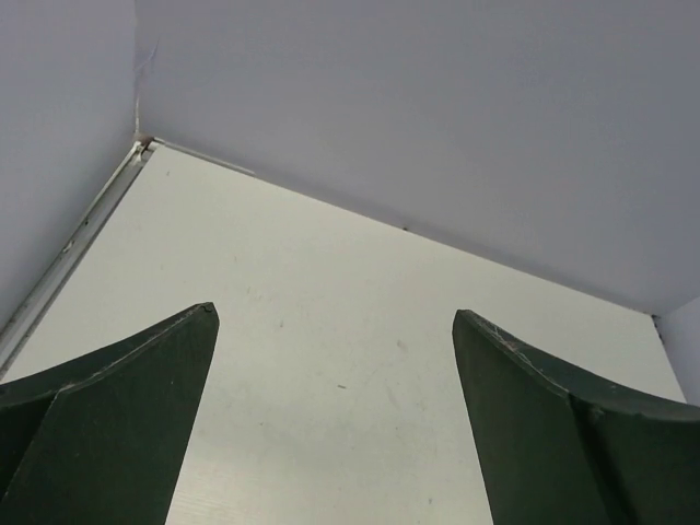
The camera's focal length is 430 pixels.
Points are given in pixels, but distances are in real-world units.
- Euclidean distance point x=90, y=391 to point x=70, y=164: 631mm
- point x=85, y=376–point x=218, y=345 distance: 525mm
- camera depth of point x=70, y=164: 587mm
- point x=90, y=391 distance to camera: 79mm
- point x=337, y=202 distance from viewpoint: 856mm
